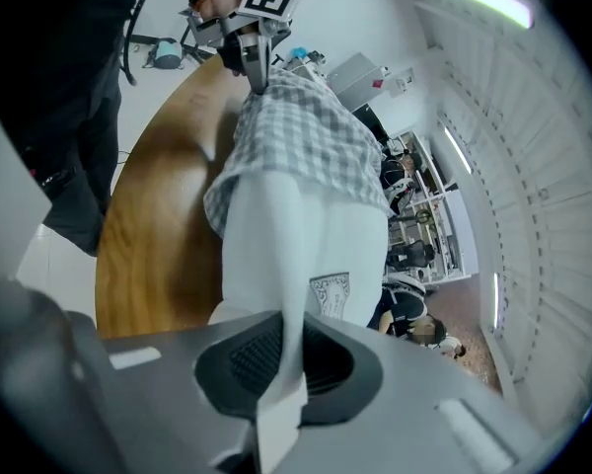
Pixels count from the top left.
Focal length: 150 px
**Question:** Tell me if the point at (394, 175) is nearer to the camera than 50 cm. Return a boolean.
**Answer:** False

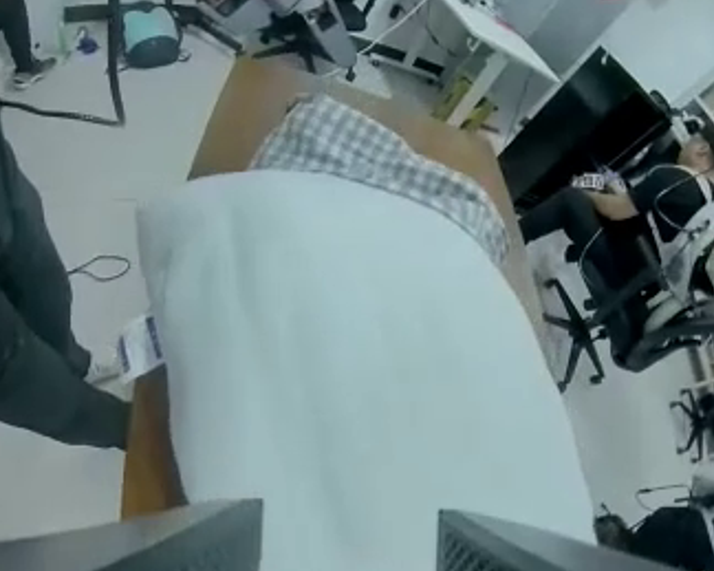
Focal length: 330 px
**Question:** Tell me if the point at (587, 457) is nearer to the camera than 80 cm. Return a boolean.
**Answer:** False

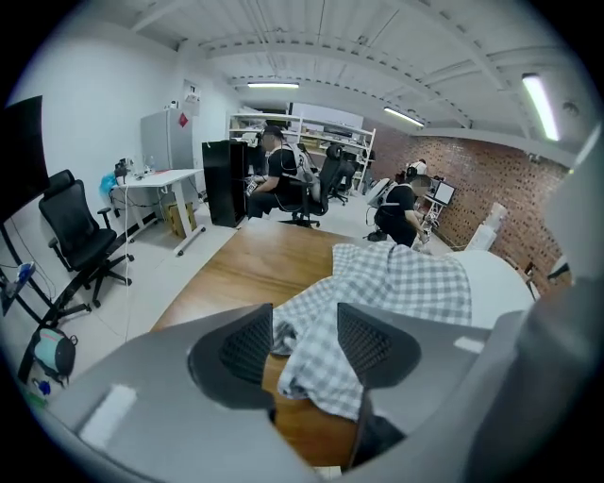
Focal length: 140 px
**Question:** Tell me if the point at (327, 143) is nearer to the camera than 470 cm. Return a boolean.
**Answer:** True

